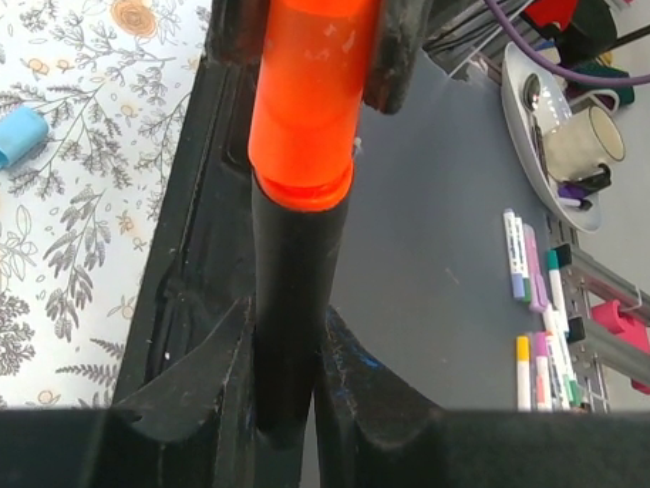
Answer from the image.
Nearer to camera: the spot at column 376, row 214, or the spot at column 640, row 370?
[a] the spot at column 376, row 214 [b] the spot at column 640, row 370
a
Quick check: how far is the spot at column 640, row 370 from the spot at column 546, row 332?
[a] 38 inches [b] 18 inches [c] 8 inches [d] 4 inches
c
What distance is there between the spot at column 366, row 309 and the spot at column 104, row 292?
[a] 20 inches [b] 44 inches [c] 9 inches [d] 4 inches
c
